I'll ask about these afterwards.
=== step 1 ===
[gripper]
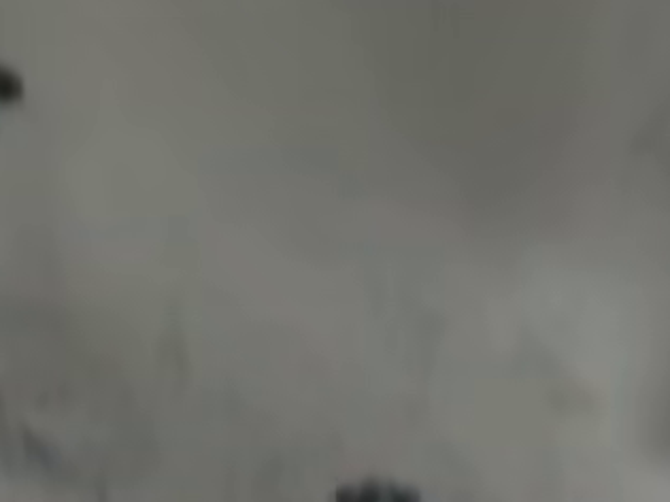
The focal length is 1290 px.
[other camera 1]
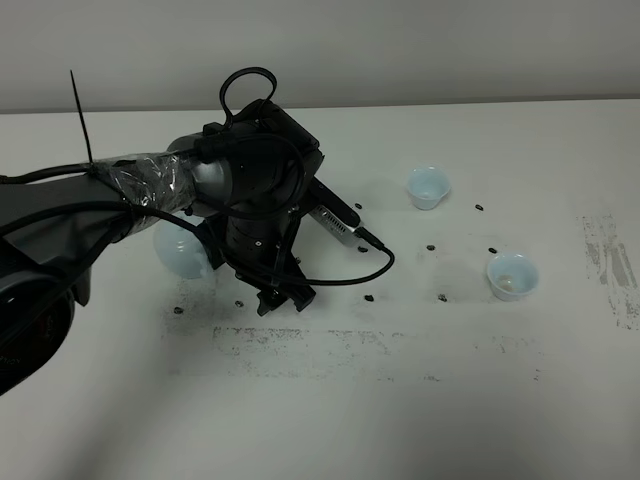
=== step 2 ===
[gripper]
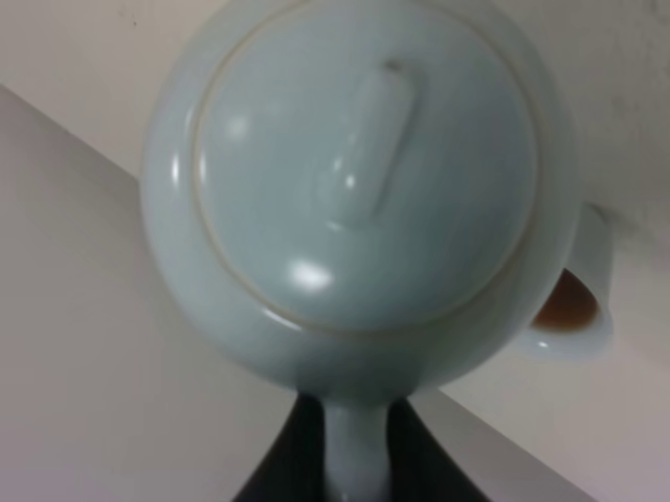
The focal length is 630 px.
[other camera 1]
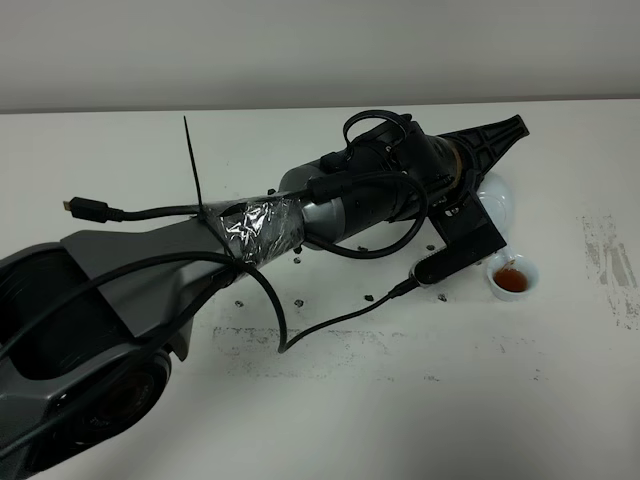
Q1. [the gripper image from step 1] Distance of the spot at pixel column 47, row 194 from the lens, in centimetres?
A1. 15.1 cm

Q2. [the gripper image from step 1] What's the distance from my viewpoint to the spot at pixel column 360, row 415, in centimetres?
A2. 15.5 cm

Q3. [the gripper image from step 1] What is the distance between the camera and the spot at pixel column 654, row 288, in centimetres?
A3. 14.0 cm

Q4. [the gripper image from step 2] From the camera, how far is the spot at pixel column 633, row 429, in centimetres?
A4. 30.9 cm

